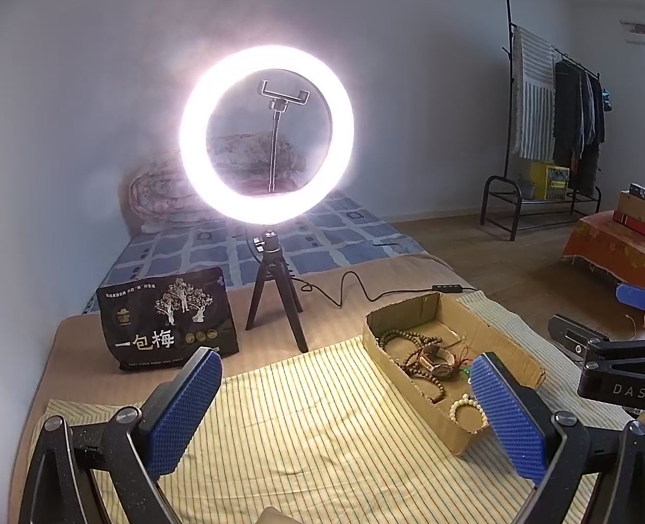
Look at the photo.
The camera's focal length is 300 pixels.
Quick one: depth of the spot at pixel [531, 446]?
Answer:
Around 5.5 cm.
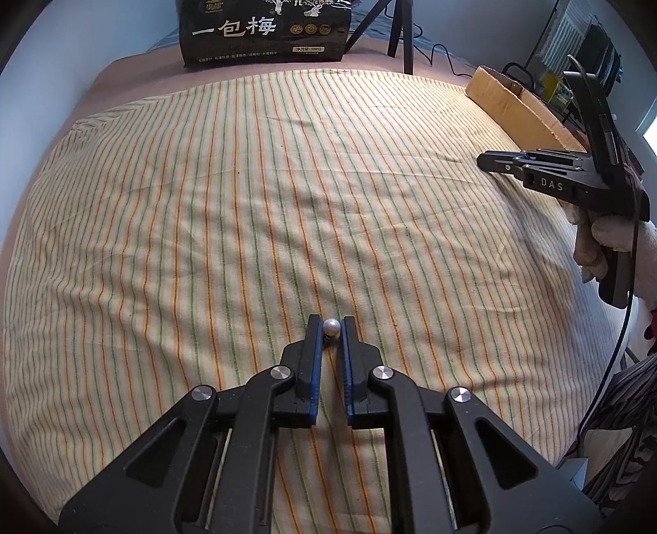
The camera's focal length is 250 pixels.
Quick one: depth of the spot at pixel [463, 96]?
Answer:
Around 31.1 cm.
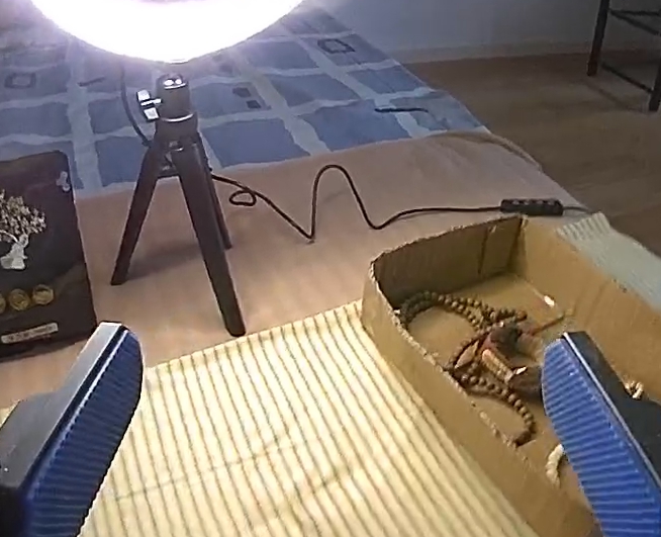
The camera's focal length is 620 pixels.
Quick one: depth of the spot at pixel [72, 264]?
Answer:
Around 44.2 cm.
